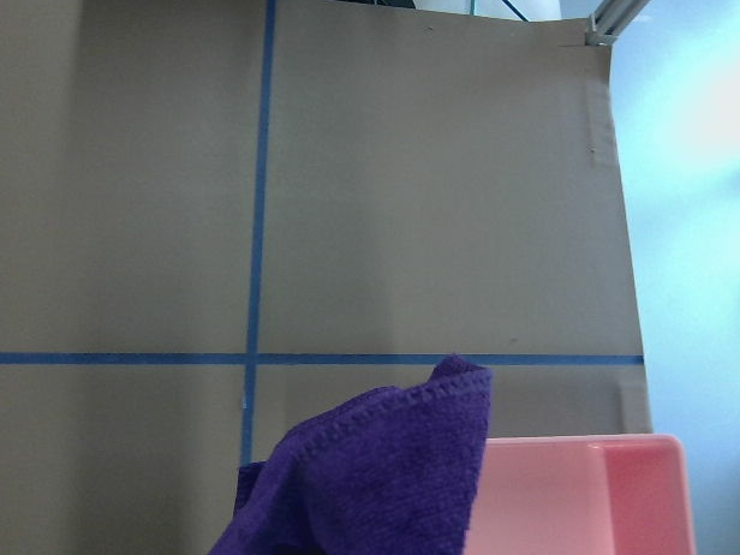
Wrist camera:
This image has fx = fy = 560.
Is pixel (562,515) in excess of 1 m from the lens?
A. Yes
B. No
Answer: B.
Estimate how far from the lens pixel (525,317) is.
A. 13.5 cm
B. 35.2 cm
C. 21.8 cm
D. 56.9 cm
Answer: D.
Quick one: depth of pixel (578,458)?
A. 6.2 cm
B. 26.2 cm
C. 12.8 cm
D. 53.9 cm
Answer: D.
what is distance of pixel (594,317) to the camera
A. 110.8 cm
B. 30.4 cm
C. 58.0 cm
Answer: C.
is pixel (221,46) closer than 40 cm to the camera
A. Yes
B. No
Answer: B.
